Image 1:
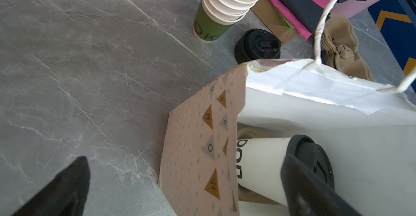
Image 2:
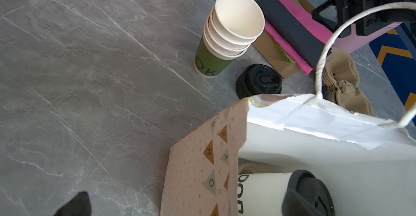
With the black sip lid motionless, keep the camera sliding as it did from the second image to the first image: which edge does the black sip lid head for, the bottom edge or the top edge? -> The top edge
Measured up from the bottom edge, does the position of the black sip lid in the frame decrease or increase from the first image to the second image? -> Decrease
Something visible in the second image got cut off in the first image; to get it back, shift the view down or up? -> Up
